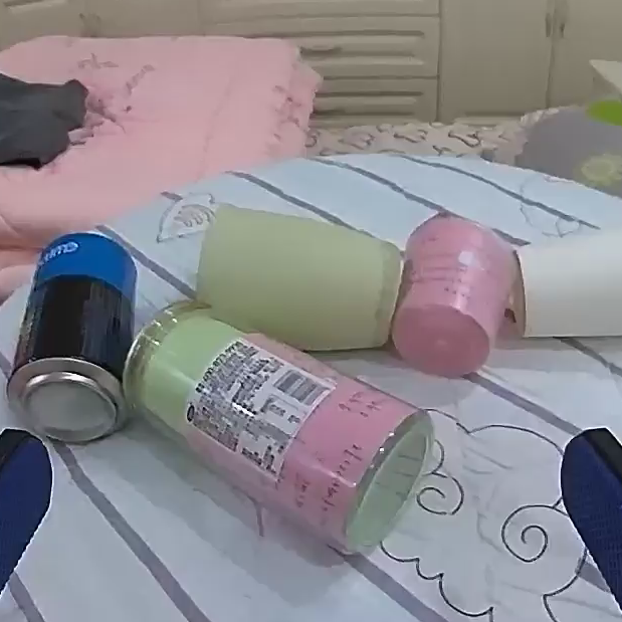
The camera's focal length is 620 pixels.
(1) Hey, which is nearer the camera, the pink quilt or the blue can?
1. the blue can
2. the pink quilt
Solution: 1. the blue can
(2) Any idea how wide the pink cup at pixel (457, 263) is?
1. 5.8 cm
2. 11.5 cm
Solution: 1. 5.8 cm
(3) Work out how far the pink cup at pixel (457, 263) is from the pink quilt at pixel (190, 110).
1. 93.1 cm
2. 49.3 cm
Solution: 1. 93.1 cm
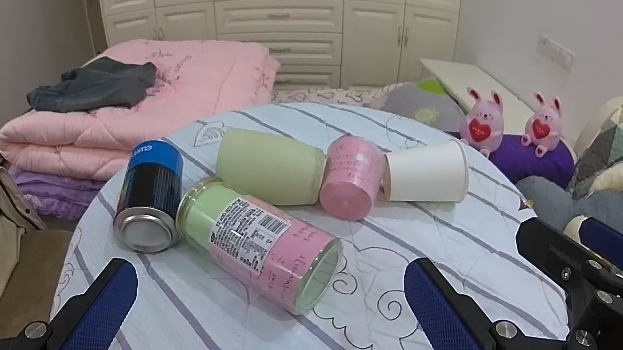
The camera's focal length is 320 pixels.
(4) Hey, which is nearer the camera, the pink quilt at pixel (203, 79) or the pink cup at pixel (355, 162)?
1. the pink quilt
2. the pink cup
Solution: 2. the pink cup
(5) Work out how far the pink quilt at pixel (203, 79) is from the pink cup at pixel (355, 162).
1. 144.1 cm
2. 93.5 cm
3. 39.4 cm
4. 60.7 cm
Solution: 2. 93.5 cm
